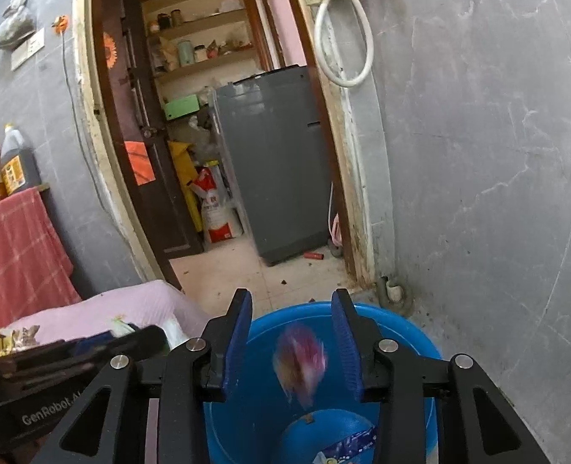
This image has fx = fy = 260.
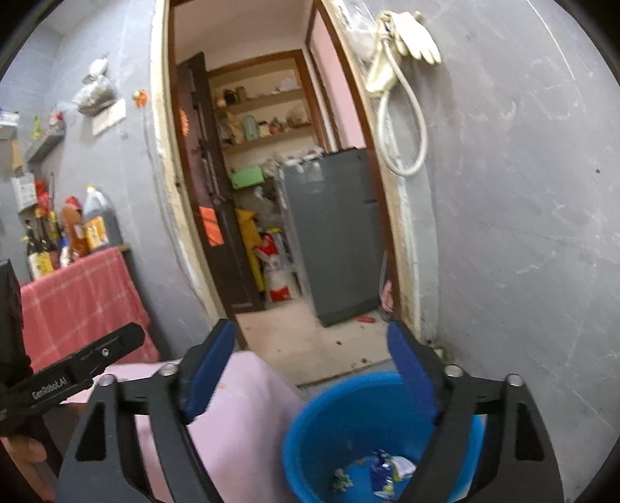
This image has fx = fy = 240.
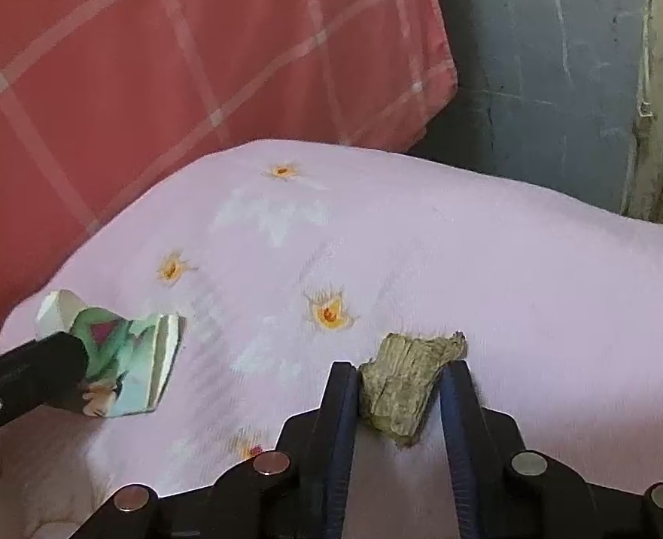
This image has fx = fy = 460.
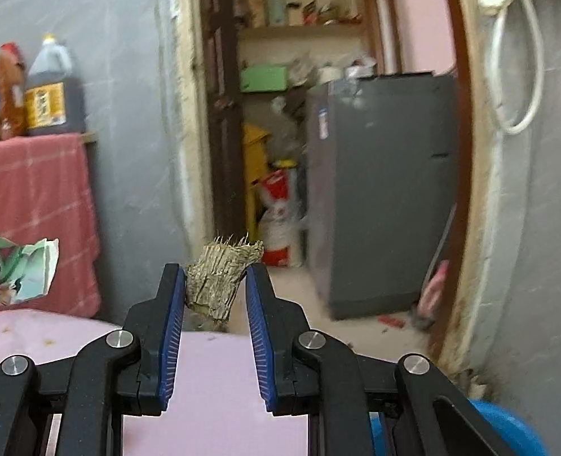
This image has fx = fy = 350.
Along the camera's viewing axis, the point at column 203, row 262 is 4.7 inches out.
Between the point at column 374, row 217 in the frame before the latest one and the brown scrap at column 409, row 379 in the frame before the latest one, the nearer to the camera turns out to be the brown scrap at column 409, row 379 in the frame before the latest one.
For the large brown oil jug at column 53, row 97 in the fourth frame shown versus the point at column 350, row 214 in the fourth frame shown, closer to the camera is the large brown oil jug at column 53, row 97 in the fourth frame shown.
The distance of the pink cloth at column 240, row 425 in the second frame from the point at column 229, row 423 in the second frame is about 0.5 inches.
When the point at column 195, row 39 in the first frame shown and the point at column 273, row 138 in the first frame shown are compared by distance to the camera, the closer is the point at column 273, row 138 in the first frame shown.
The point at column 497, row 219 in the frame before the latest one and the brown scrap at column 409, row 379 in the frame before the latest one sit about 2.4 inches from each other.
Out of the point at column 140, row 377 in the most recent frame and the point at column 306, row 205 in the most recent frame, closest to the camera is the point at column 140, row 377 in the most recent frame.
